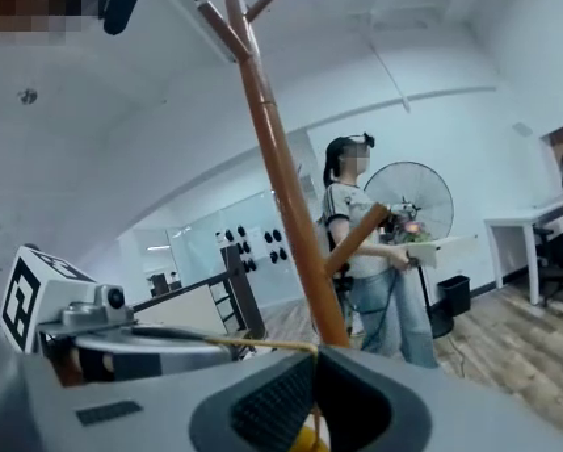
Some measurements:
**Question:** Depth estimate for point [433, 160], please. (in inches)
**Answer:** 58.4

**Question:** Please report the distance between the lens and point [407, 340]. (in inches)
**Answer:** 33.4

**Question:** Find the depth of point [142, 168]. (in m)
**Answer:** 2.552

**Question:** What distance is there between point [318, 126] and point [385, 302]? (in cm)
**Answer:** 170.9

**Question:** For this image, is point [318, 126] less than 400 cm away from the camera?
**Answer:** yes

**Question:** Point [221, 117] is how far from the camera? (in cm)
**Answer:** 213.3

